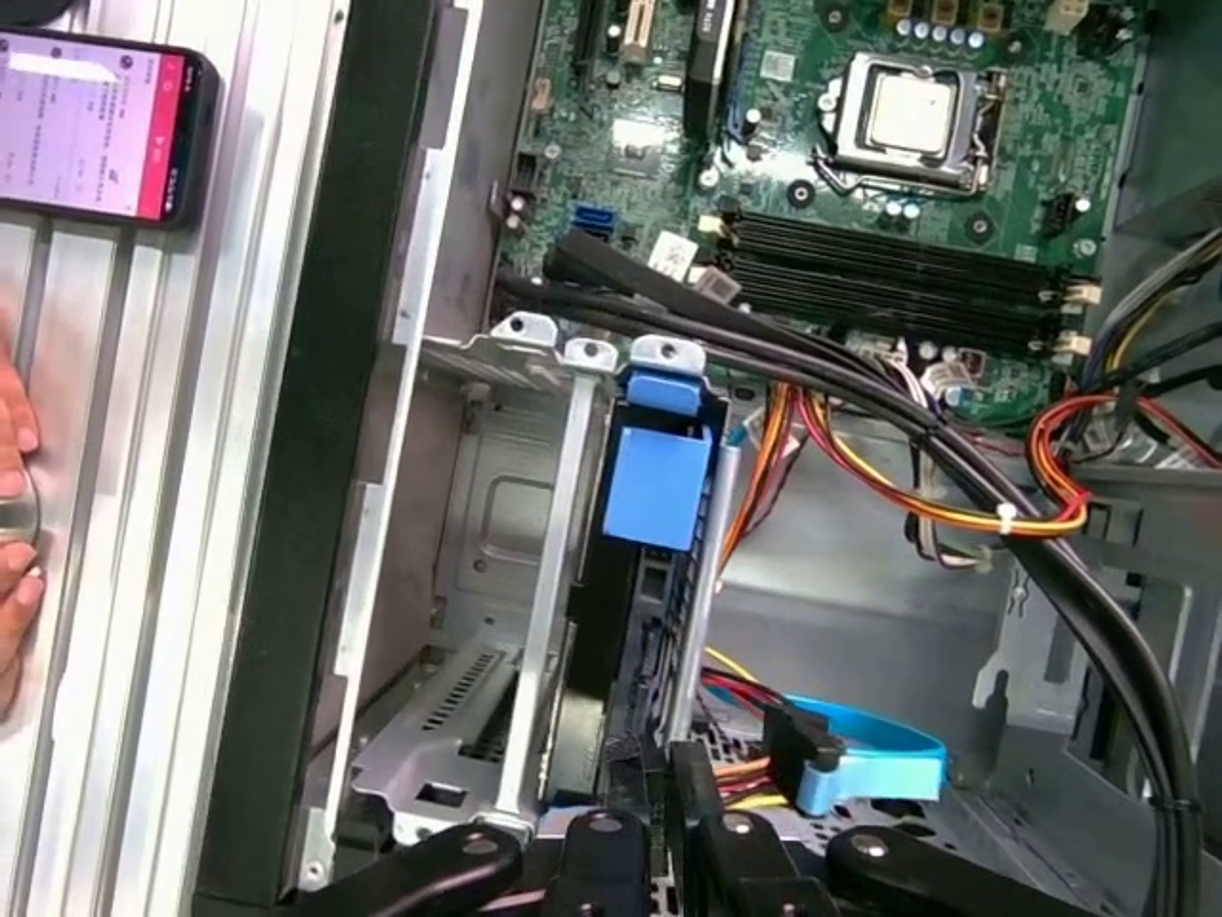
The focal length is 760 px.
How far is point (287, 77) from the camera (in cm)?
33.9
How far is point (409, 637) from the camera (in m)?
0.285
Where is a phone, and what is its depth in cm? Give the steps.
Pixel: (96, 134)
Edge pixels: (88, 218), (112, 38)
Apparent size = √((112 - 88)² + (218 - 38)²) = 182 px
Actual size ≈ 7.9 cm
Distance from the camera = focal length × actual size / apparent size = 760 × 7.9 / 182 = 33.0 cm
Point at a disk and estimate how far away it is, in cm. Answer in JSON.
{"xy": [653, 488], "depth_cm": 17.6}
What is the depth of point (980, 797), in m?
0.311
